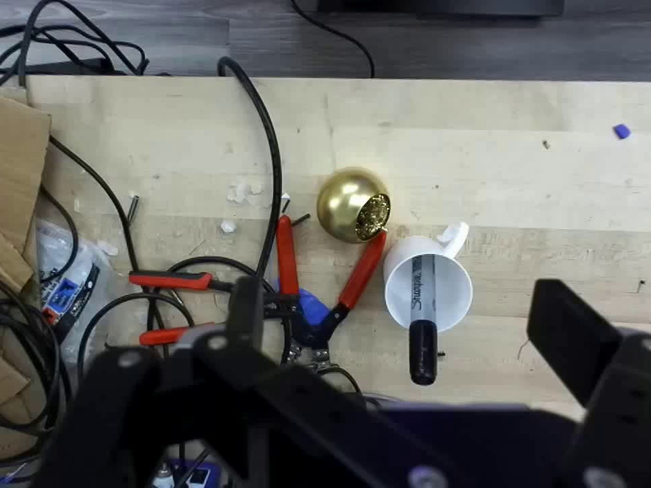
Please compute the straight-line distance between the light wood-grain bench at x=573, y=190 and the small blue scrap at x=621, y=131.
approximately 6 cm

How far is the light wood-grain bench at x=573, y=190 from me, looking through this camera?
approximately 48 cm

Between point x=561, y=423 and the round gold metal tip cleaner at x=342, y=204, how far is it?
approximately 34 cm

